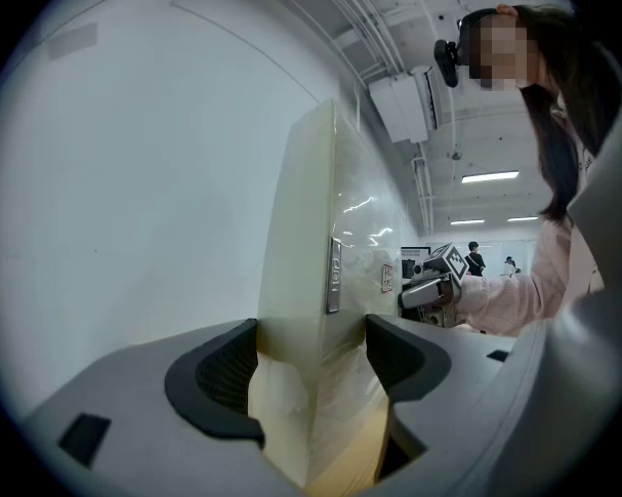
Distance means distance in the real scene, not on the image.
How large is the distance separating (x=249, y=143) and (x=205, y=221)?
33.5 cm

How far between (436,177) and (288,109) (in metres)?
4.163

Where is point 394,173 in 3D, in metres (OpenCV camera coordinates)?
(1.342, -1.213, 2.157)

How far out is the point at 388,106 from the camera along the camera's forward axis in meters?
1.140

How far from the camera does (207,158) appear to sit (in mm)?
396

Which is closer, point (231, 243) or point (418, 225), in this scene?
point (231, 243)

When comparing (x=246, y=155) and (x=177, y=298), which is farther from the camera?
(x=246, y=155)

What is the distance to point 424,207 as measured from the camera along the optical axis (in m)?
3.123

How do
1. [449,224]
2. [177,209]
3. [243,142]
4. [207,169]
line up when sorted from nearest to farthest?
1. [177,209]
2. [207,169]
3. [243,142]
4. [449,224]

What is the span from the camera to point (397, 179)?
2.316 metres

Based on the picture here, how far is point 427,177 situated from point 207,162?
3.007 m

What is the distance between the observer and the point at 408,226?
118.35 inches

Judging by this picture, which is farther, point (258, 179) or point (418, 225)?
point (418, 225)

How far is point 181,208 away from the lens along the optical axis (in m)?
0.364

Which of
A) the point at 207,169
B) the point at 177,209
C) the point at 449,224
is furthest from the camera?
the point at 449,224

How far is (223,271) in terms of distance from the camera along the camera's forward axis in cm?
46.6

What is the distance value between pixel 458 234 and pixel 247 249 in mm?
6336

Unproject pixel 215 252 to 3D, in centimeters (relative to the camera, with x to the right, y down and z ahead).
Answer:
(-30.0, 1.4, 44.7)

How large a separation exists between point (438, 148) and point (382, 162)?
180.6 cm

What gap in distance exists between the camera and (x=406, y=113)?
45.71 inches

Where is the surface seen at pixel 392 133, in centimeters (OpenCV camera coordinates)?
(99.9, -141.1, 148.0)

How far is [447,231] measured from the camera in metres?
4.296

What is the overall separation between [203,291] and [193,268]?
0.249 ft
